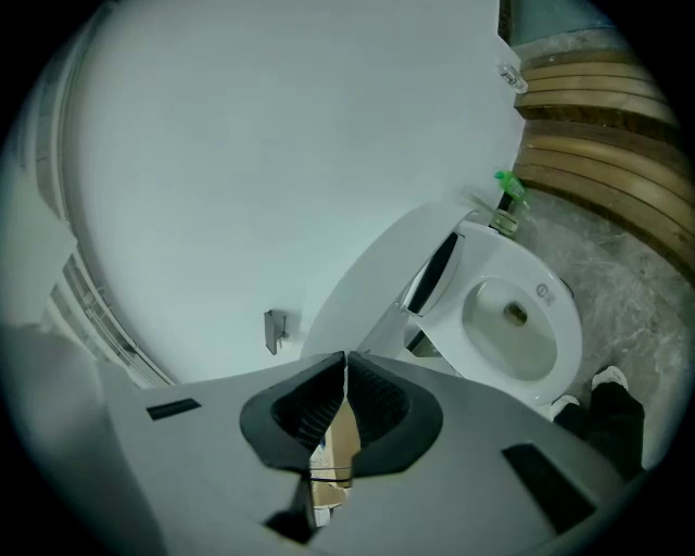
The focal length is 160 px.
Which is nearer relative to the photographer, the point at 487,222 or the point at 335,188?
the point at 335,188

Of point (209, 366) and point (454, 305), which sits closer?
point (454, 305)

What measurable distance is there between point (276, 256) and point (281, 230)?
0.384 ft

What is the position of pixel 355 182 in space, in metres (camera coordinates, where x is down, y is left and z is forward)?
(-0.320, -0.029, 0.529)

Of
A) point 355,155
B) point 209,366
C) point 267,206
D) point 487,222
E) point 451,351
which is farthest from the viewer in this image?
point 209,366

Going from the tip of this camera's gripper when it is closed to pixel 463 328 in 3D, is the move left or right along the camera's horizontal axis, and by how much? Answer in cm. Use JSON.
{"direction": "right", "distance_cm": 35.4}

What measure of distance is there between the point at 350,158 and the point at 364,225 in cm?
24.7

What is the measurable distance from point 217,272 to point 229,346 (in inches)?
23.90

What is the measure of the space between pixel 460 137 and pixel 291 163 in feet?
2.100

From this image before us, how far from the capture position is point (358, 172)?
1.674 ft

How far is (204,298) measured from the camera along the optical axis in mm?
713

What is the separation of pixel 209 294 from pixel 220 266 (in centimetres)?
21.3

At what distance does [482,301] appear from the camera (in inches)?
18.84

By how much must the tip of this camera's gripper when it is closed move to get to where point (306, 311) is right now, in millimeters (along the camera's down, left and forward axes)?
(134, 202, 719)

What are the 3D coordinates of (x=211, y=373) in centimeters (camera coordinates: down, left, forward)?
(90.8, 125.6, 112.6)

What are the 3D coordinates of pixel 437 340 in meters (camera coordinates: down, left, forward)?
(0.208, -0.284, 0.464)

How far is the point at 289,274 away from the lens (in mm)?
701

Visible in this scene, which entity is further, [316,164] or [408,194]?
[408,194]

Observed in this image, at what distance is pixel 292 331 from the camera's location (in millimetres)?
900

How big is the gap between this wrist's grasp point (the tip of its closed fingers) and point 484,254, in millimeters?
445

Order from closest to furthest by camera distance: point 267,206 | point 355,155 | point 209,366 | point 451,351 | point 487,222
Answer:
1. point 451,351
2. point 355,155
3. point 267,206
4. point 487,222
5. point 209,366

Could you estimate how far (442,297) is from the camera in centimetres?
48.6

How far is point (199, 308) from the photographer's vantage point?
74.4 centimetres

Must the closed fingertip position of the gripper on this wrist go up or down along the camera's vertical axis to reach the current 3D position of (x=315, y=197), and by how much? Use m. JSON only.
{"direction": "up", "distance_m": 0.328}

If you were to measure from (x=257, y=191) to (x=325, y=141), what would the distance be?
0.287 meters

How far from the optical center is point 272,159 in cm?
45.5

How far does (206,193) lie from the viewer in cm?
47.4
